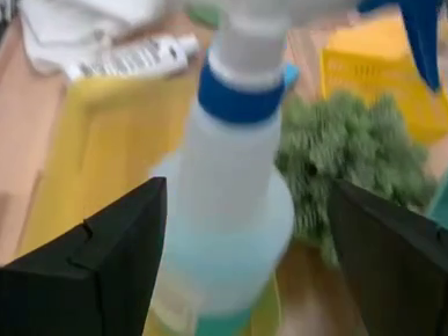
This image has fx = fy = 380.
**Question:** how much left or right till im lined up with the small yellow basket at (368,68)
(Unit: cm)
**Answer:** Close to 19.0 centimetres to the right.

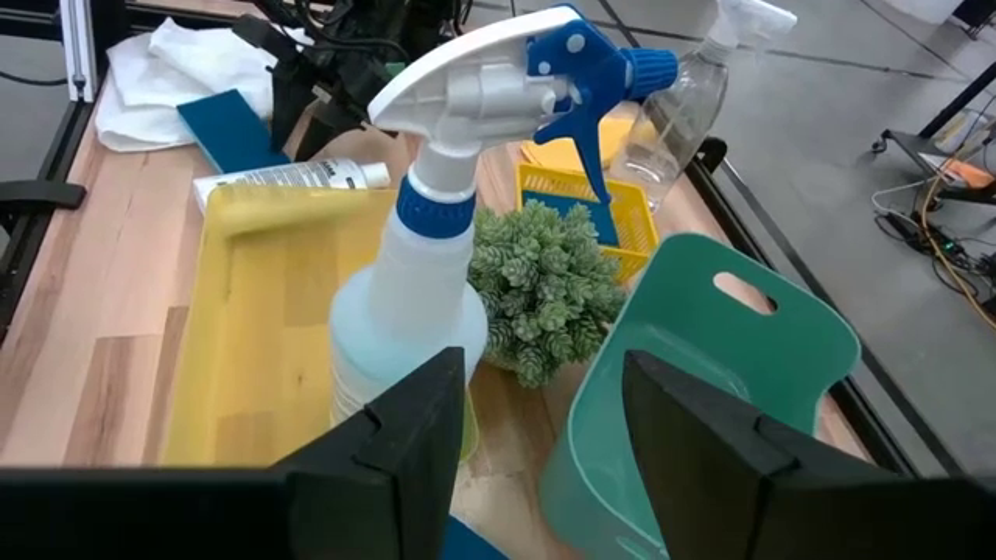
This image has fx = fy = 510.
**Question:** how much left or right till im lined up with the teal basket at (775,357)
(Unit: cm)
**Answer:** Close to 24.5 centimetres to the right.

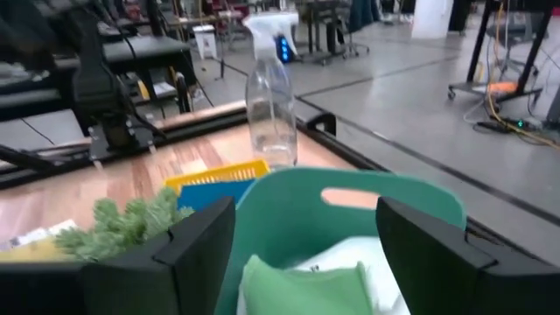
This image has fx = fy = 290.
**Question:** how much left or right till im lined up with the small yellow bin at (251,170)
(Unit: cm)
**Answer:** Close to 5.5 centimetres to the left.

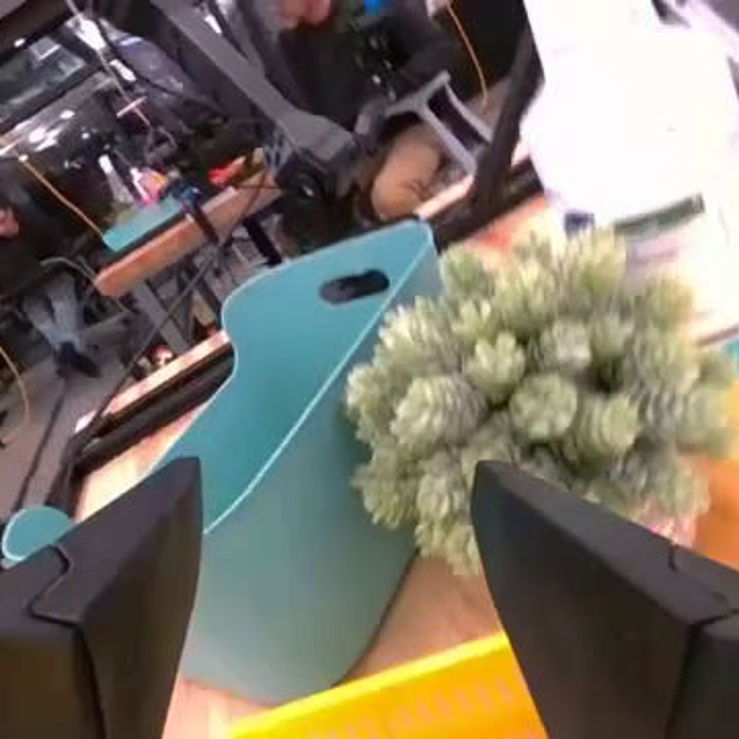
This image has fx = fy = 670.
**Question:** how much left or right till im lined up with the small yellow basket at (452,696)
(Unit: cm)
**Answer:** Close to 4.6 centimetres to the right.

